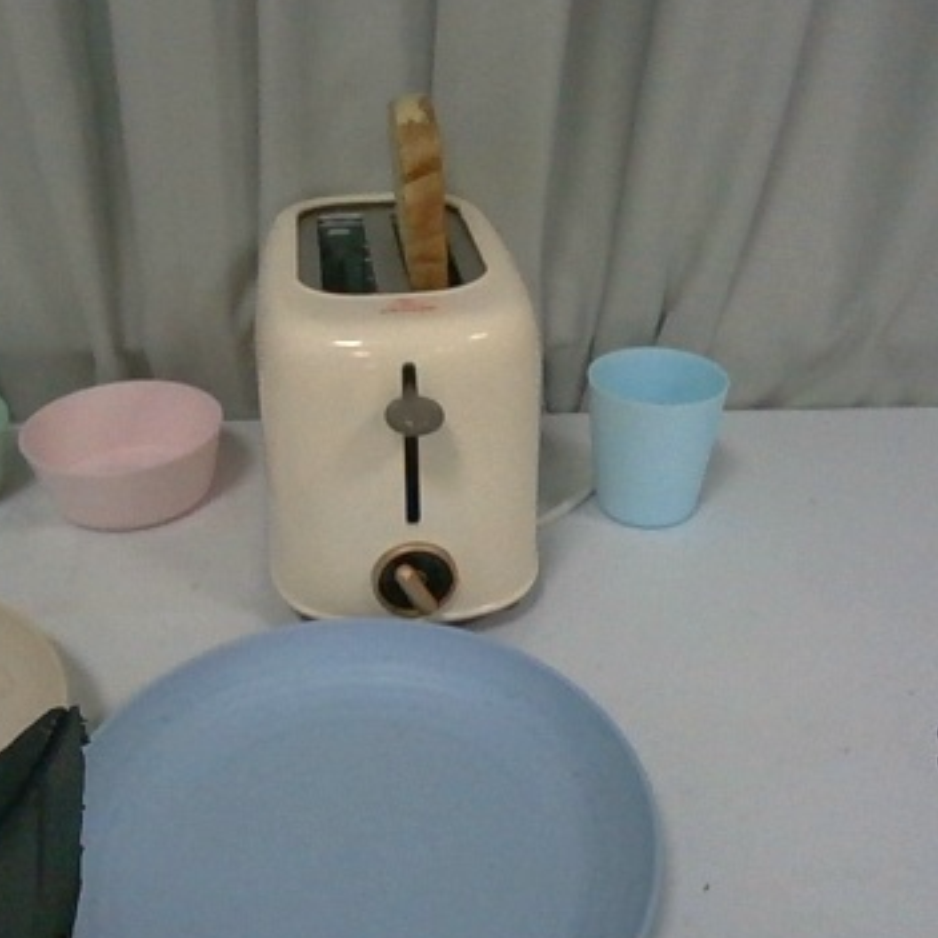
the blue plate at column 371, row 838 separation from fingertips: 33.3 centimetres
